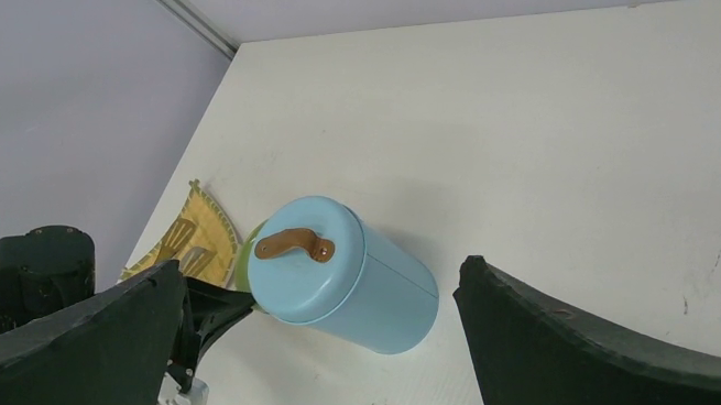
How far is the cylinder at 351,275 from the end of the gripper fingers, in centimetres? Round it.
The cylinder at 351,275 lies roughly 21 centimetres from the fingertips.
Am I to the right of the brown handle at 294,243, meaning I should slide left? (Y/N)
Y
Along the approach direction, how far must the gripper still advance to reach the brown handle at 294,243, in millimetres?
Measured along the approach axis, the fingertips are short of the brown handle at 294,243 by 135 millimetres.
